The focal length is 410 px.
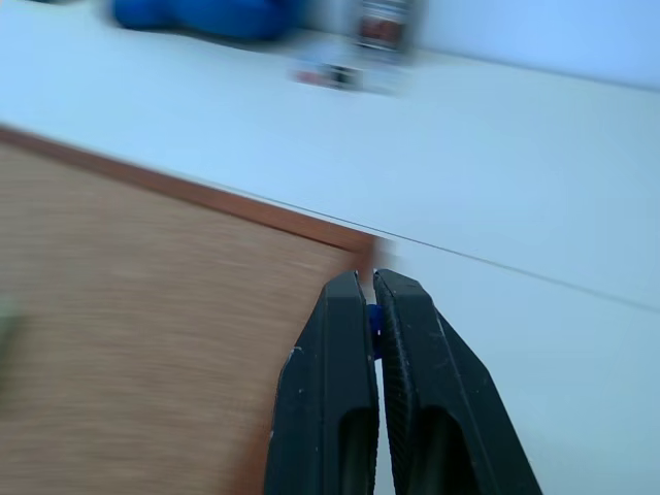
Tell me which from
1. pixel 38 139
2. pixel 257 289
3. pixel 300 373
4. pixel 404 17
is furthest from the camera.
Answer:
pixel 404 17

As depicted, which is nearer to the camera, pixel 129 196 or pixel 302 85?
pixel 129 196

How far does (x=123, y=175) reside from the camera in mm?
267

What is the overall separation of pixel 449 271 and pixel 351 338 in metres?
0.19

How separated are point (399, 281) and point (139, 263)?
0.16 meters

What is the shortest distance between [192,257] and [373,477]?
0.17 m

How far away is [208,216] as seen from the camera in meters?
0.24

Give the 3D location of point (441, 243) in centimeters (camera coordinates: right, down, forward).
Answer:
(7.4, -0.3, 25.6)

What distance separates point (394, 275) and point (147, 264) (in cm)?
15.6

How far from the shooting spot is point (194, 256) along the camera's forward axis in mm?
213

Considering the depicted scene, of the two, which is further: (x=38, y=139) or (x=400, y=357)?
(x=38, y=139)

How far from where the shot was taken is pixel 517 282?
242 mm

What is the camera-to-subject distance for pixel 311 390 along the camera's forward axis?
0.06 meters

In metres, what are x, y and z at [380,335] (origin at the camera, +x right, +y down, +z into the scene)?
(0.011, 0.017, 0.079)

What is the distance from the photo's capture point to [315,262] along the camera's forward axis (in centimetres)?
21.8

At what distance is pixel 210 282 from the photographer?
200mm

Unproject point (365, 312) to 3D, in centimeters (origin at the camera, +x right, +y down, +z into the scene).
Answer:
(0.8, 1.2, 7.6)

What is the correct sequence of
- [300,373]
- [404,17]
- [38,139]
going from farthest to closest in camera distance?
[404,17]
[38,139]
[300,373]

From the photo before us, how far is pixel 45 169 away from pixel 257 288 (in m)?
0.18

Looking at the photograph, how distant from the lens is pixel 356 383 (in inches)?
2.43

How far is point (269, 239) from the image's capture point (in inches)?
8.96

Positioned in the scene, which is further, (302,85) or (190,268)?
(302,85)

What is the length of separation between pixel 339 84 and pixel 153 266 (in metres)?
0.31
